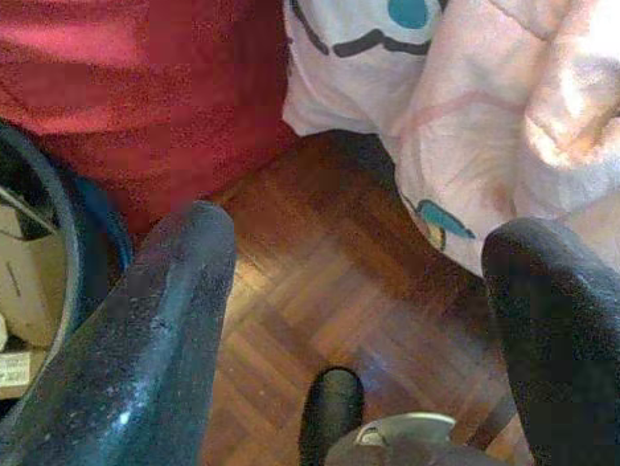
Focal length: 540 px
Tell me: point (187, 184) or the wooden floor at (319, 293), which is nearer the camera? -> point (187, 184)
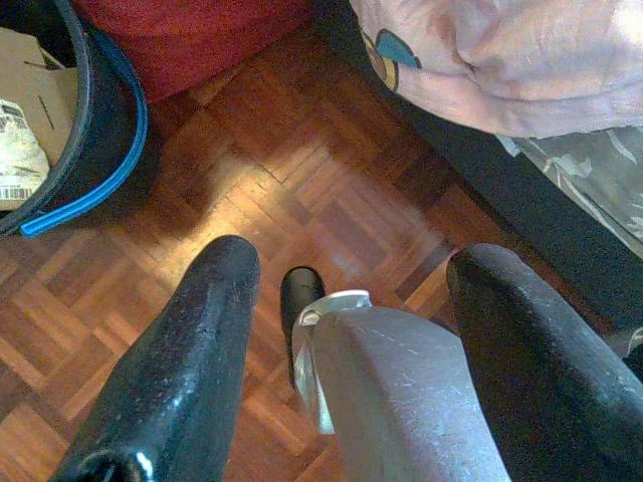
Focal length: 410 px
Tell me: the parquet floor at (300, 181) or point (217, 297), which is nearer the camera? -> point (217, 297)
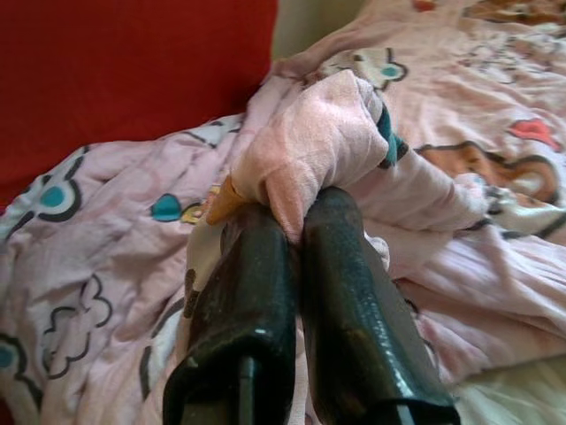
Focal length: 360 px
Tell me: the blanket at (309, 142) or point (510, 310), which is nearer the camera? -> blanket at (309, 142)
